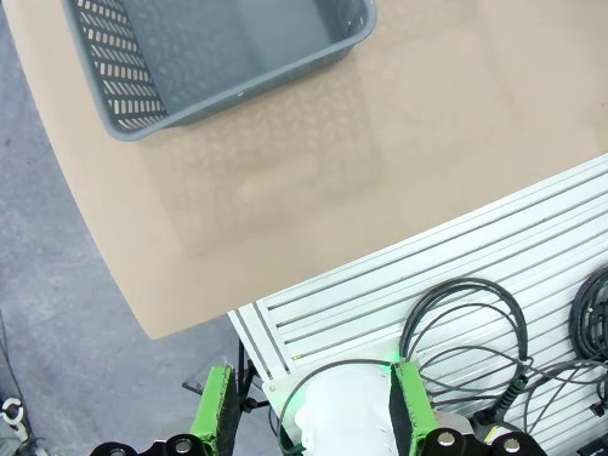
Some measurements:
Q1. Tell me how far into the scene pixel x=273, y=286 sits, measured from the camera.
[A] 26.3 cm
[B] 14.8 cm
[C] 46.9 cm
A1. C

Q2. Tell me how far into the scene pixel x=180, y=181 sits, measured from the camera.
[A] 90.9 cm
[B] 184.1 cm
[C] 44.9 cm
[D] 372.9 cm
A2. C

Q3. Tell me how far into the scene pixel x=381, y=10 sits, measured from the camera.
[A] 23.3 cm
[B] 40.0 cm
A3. B

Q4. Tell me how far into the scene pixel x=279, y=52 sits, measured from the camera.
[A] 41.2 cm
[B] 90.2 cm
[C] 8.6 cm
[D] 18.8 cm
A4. A

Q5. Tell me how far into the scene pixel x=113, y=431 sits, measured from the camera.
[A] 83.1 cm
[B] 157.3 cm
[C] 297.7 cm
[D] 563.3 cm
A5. B

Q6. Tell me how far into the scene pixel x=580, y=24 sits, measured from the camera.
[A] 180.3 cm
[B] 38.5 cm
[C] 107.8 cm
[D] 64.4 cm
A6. B

